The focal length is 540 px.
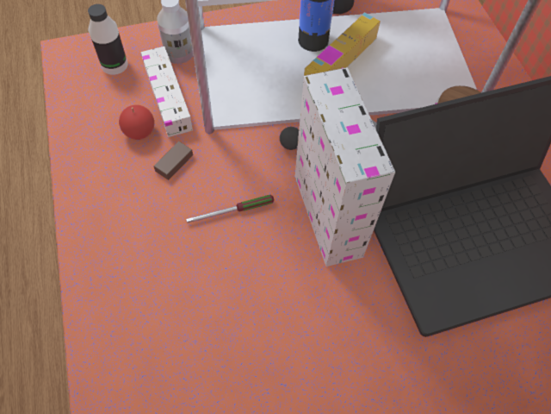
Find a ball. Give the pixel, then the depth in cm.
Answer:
(289,138), 91.2 cm

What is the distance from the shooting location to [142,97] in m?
0.997

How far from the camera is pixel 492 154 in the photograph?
0.854m

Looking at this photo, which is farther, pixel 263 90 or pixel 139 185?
pixel 263 90

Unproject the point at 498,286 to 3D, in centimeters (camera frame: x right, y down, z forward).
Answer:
(33.1, 11.8, 81.2)

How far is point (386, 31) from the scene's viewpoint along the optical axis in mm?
1081

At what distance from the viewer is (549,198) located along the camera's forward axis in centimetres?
89.0

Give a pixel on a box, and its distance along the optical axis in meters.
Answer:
[340,166], 0.640 meters

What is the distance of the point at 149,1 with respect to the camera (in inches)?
81.99

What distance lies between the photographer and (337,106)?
26.94 inches

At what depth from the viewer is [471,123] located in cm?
78.7

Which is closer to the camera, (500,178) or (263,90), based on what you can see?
(500,178)

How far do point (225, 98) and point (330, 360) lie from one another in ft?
1.631

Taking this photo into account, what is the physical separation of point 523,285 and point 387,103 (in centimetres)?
38.7

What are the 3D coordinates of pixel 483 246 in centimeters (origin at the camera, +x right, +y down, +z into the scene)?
(32.1, 6.1, 84.5)

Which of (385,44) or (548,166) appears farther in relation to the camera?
(385,44)

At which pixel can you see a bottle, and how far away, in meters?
(107,40), 0.954 meters

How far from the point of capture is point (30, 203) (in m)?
1.630

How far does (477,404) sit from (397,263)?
21.9cm

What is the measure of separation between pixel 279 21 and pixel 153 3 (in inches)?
46.08
